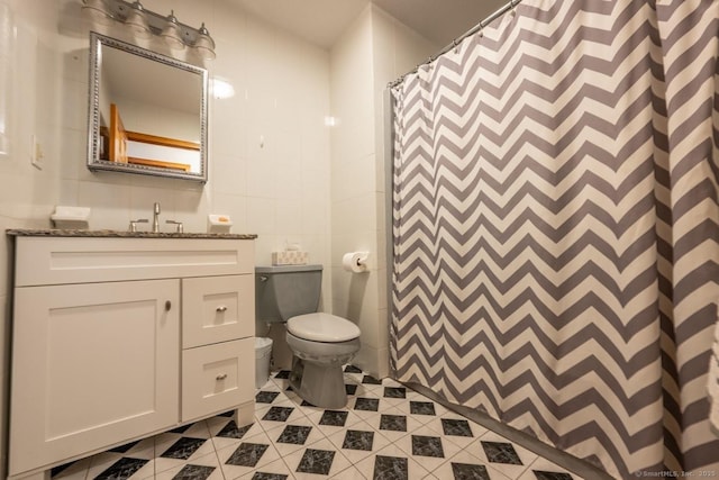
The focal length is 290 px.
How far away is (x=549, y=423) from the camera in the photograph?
1034 mm

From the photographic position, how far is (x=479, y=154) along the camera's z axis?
1287 millimetres

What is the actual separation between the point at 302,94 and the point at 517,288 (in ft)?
6.00

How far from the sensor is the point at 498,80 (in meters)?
1.23

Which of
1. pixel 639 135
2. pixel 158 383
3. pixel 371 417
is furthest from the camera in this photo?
pixel 371 417

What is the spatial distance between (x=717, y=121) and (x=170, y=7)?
237cm

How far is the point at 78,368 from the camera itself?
3.06ft

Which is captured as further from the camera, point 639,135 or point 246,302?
point 246,302

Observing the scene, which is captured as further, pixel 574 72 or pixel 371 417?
pixel 371 417

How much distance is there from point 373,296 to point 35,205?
1.52 meters

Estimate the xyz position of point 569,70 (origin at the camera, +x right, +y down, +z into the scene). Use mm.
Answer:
(741, -600, 1022)

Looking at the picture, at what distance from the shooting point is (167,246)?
1.10m

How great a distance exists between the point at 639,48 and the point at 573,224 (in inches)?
21.5

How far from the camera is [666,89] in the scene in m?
0.82

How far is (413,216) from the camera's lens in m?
1.58

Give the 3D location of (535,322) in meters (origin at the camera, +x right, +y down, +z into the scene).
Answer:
(0.66, 0.31, 1.09)

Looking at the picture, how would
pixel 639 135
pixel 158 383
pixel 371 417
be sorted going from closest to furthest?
pixel 639 135 → pixel 158 383 → pixel 371 417

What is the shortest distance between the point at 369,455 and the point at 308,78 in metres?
2.24

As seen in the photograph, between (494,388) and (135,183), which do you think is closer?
(494,388)

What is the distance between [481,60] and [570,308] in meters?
1.09

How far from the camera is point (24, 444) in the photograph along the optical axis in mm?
855

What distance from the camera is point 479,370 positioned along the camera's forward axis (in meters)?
1.27

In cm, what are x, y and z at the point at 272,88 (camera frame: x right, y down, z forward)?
(-58, -101, 192)
